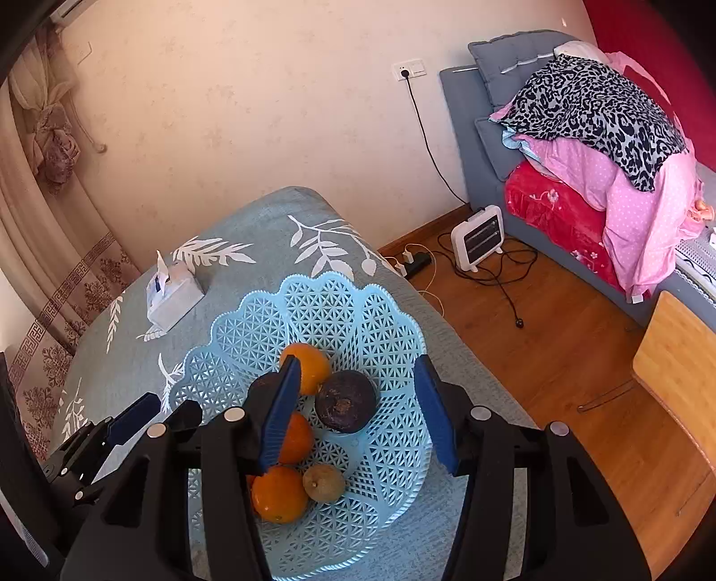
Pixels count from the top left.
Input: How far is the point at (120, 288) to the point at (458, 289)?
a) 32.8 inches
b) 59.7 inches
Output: b
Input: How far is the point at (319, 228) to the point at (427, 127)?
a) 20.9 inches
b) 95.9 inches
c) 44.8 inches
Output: c
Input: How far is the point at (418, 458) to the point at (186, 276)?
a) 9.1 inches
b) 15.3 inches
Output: b
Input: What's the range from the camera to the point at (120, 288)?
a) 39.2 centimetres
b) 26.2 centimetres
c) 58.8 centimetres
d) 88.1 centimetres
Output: d
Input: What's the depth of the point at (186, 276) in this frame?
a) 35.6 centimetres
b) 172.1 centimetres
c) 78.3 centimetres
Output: a
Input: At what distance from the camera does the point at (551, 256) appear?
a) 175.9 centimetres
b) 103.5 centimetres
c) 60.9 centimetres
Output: b
